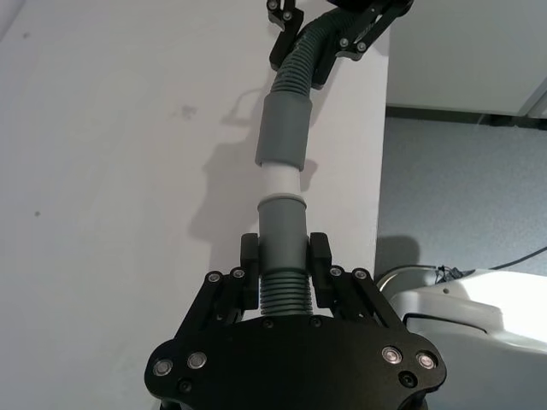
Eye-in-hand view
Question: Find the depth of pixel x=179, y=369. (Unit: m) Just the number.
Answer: 0.104

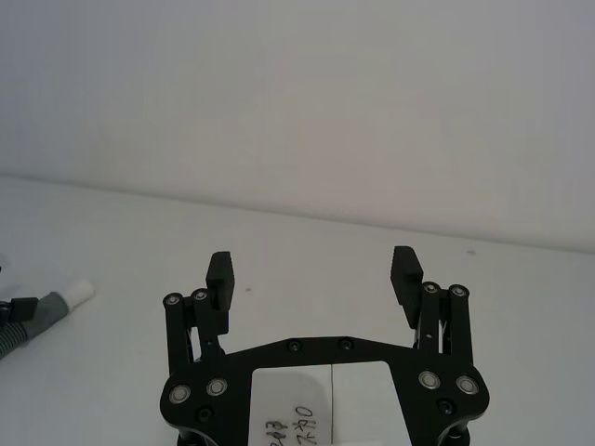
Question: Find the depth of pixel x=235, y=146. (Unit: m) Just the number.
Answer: 0.490

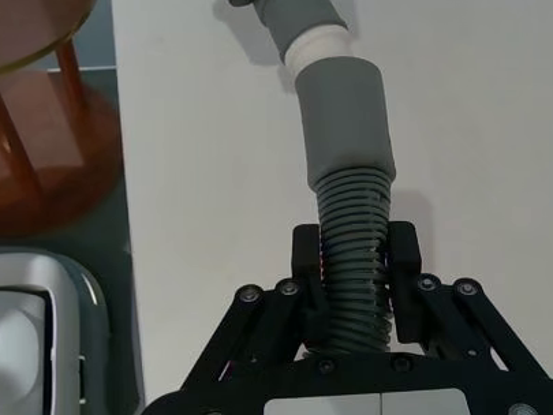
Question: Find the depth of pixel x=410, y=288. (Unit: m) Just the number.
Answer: 0.158

